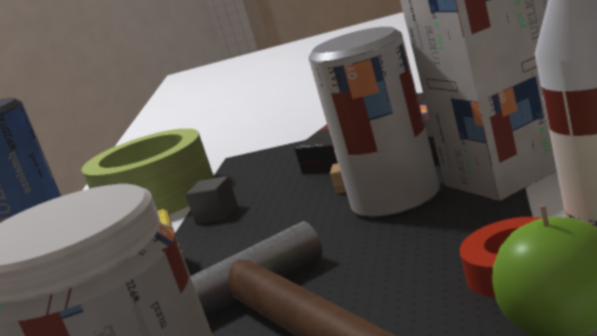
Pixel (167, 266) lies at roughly 338 millimetres from the camera.
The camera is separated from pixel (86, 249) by 315 millimetres.
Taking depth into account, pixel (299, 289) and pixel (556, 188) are 200 millimetres apart.
